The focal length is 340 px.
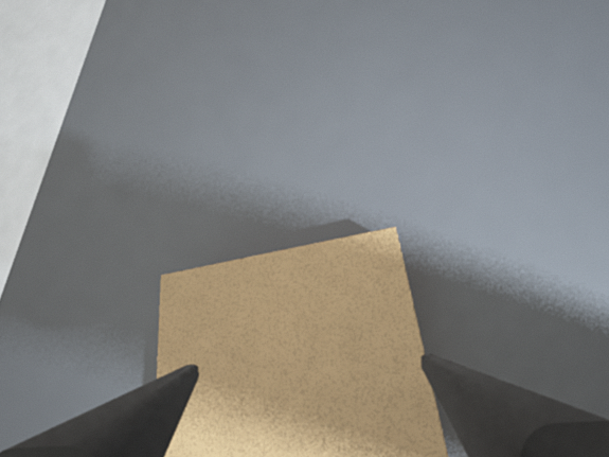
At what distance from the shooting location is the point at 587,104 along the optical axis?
0.289m

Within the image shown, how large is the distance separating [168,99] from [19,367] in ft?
1.158

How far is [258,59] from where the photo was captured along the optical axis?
42.0cm

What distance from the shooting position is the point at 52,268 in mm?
407

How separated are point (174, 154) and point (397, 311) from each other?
12.57 inches

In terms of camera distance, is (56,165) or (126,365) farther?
(56,165)

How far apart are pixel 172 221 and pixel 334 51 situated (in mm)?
266

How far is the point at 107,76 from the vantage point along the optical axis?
49.8 centimetres

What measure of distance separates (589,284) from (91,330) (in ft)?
1.491

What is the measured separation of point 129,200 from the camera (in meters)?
0.406

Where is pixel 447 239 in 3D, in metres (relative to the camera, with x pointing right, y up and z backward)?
(0.122, -0.009, -0.287)

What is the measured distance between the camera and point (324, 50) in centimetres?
39.4

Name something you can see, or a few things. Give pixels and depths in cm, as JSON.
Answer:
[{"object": "box", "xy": [299, 361], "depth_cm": 23.7}]

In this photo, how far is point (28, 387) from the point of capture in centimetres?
36.2

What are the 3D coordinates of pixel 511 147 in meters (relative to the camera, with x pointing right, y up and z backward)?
(0.182, 0.071, -0.296)

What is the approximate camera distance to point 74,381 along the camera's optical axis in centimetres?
34.8

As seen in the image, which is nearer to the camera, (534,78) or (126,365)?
(534,78)

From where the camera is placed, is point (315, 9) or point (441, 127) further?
point (315, 9)
